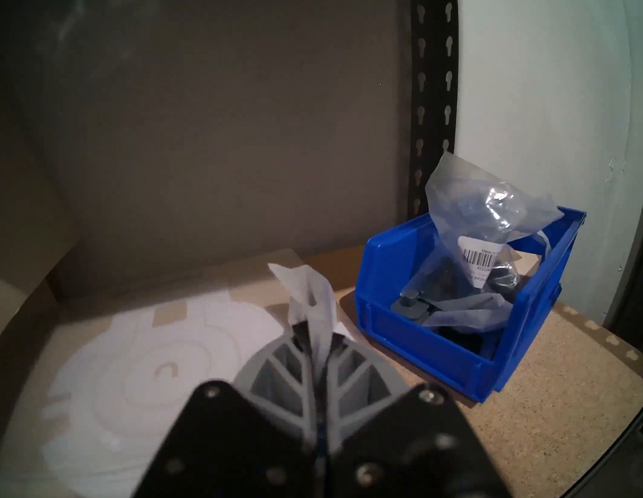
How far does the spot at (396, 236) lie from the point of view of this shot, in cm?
21 centimetres
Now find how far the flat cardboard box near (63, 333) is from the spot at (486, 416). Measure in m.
0.27 metres
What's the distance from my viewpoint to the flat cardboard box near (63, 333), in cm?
17 centimetres
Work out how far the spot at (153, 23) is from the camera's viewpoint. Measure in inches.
9 inches
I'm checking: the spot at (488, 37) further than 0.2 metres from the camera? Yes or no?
yes
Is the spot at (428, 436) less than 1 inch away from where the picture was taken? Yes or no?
no
